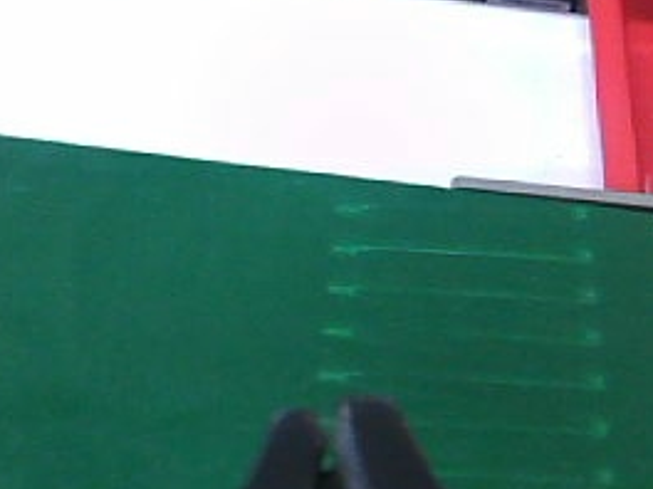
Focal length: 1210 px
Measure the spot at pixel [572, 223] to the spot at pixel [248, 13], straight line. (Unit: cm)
A straight line from the spot at pixel [572, 223] to the spot at pixel [248, 13] would be 21.5cm long.

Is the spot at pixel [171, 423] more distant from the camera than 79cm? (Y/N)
N.

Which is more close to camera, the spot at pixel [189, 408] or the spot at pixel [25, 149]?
Between the spot at pixel [189, 408] and the spot at pixel [25, 149], the one closer to the camera is the spot at pixel [189, 408].

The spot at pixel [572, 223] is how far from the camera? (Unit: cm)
The distance from the camera to the spot at pixel [572, 223] is 38.1cm.

